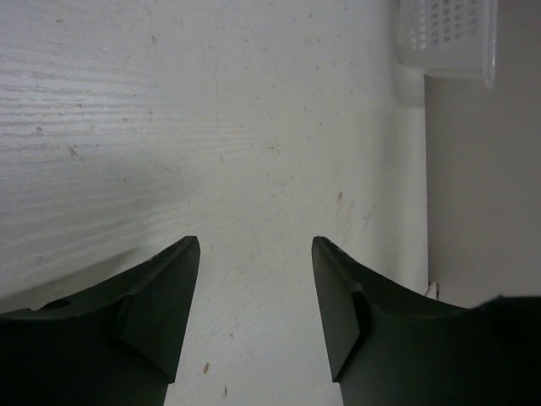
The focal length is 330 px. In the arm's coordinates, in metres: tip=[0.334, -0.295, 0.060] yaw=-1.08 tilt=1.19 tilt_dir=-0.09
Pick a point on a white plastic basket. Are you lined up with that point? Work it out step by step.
White plastic basket: at (445, 35)
Where the gripper would land if lowered vertically: (188, 239)
Gap right in the picture ≈ 0.339 m
Gap up in the picture ≈ 0.231 m
Picture right, in the arm's axes = (cos(yaw), sin(yaw)) = (cos(-1.08), sin(-1.08)) = (0.471, -0.882)
Picture up, in the arm's axes = (-sin(yaw), cos(yaw)) = (0.882, 0.471)
Move = gap right * picture right + gap up * picture up = 0.339 * (0.471, -0.882) + 0.231 * (0.882, 0.471) = (0.363, -0.190) m
Goal = tip + move = (0.334, -0.295) + (0.363, -0.190) = (0.697, -0.485) m
Length of the move = sqrt(0.363^2 + (-0.190)^2) = 0.410 m
Lined up (within 0.02 m)? 0.410 >= 0.02, so no
